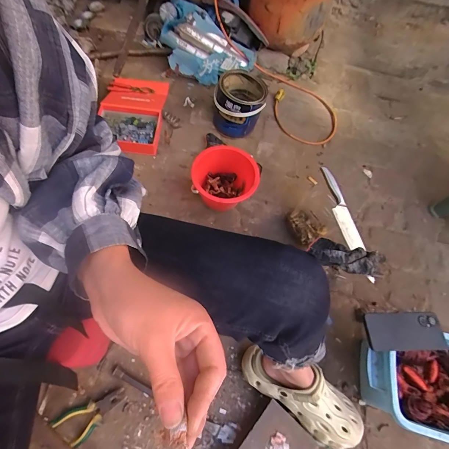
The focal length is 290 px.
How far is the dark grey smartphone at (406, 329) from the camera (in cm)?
59.5
